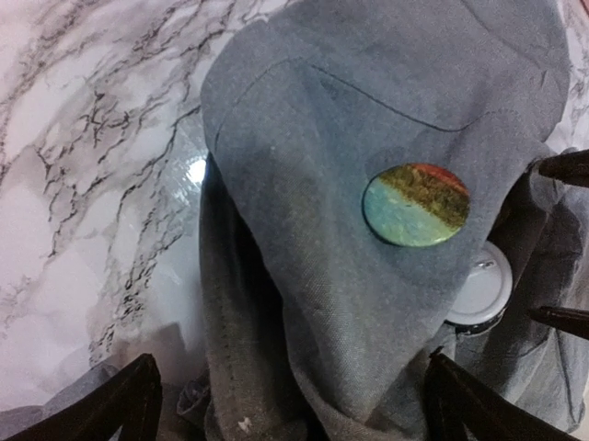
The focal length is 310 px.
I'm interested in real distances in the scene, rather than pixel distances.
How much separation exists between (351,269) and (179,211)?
8.0 cm

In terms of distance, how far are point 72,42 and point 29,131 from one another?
0.049 m

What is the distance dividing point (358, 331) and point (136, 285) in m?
0.102

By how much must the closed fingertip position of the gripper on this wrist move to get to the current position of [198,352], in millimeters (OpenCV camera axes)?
(-44, 12, 42)

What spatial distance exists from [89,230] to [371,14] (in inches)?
7.01

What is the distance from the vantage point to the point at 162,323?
13.0 cm

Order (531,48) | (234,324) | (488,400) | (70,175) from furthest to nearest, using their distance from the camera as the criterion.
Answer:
1. (531,48)
2. (70,175)
3. (234,324)
4. (488,400)

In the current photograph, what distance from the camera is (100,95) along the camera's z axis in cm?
11.9

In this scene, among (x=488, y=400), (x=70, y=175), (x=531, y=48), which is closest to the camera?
(x=488, y=400)

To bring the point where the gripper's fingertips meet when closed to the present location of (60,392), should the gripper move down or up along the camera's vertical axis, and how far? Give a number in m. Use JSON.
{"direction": "down", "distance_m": 0.043}

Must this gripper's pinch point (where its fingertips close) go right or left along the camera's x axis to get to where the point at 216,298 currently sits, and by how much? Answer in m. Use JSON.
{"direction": "left", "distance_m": 0.023}

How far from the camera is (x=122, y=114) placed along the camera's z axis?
12.2cm

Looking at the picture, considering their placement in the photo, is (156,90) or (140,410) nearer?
(140,410)

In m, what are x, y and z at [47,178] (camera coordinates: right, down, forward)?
(-0.114, -0.017, 0.116)

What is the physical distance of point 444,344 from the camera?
4.24 inches

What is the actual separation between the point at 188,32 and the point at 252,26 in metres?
0.048

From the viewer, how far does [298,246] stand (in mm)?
76

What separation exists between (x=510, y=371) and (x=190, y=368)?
168mm

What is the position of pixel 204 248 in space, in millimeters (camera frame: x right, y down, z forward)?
(-28, 11, 98)

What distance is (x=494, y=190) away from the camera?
11.0 centimetres

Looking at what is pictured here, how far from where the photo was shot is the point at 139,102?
4.87 inches

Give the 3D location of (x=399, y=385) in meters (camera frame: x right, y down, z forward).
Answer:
(0.031, 0.049, 0.078)

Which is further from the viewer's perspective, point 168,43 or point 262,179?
point 168,43

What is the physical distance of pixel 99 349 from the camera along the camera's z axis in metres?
0.124

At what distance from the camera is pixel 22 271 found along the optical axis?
0.114 m

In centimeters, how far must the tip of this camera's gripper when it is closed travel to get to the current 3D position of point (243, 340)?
2.2

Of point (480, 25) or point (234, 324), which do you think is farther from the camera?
point (480, 25)
